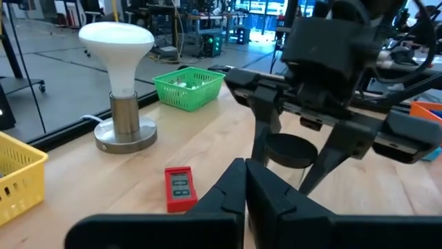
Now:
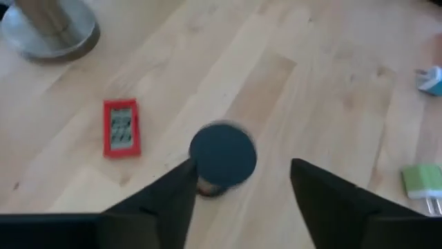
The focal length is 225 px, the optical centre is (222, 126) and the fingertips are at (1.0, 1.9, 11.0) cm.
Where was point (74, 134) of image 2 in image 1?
[138, 195]
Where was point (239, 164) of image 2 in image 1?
[303, 153]
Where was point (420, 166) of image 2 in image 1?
out of view
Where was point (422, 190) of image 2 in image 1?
out of view
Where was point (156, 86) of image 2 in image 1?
[202, 163]
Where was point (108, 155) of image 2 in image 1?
[171, 203]
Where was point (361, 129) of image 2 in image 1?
[382, 184]
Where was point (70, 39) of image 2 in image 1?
[139, 135]
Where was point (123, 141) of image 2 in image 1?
[183, 194]
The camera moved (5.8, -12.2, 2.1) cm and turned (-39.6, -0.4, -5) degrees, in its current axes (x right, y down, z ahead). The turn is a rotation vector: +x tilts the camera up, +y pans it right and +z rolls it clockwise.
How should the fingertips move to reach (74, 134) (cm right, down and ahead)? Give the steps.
In image 1: (138, 195)
Lens distortion: small
Corrected for the turn = (138, 195) rotated by (39.6, 0.4, 5) degrees = (137, 25)
Parallax in y = 25 - 134 = -109 px
Pixels from centre = 25 - 126 = -101 px
Depth = (focal length · move down - pixels from centre · move ahead) / parallax = (225 · (-12.2) - (-101) · 2.1) / (-109) = (-2745 - (-212.1)) / (-109) = -2532.9 / (-109) = 23.2 cm
Right of the camera ≈ -15.5 cm
Down from the camera ≈ 0.8 cm
From the fingertips = (right, down, depth) - fingertips = (-15.5, 0.8, 23.2) - (1.0, 1.9, 11.0) = (-16.5, -1.1, 12.2) cm
Between the fingers? no
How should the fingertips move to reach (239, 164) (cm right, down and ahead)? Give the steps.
In image 1: (303, 153)
Lens distortion: small
Corrected for the turn = (303, 153) rotated by (39.6, 0.4, 5) degrees = (323, -9)
Parallax in y = -9 - 164 = -173 px
Pixels from centre = -9 - 126 = -135 px
Depth = (focal length · move down - pixels from centre · move ahead) / parallax = (225 · (-12.2) - (-135) · 2.1) / (-173) = (-2745 - (-283.5)) / (-173) = -2461.5 / (-173) = 14.2 cm
Right of the camera = (x - centre x) · depth / focal length = (239 - 222) · 14.2 / 225 = 1.1 cm
Down from the camera = (y - centre y) · depth / focal length = (164 - 126) · 14.2 / 225 = 2.4 cm
From the fingertips = (right, down, depth) - fingertips = (1.1, 2.4, 14.2) - (1.0, 1.9, 11.0) = (0.1, 0.5, 3.2) cm
Between the fingers? no
